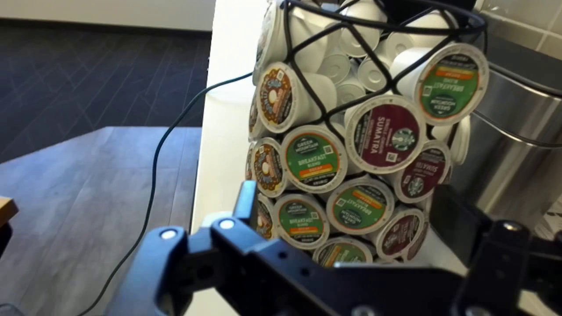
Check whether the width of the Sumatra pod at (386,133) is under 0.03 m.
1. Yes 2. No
2
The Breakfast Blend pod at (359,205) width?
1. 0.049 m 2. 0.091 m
1
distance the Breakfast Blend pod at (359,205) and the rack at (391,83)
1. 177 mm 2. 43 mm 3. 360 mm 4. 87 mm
4
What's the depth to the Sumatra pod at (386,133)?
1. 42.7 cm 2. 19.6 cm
2
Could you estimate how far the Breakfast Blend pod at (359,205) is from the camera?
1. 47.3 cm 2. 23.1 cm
2
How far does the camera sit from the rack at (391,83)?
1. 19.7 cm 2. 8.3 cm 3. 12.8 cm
1
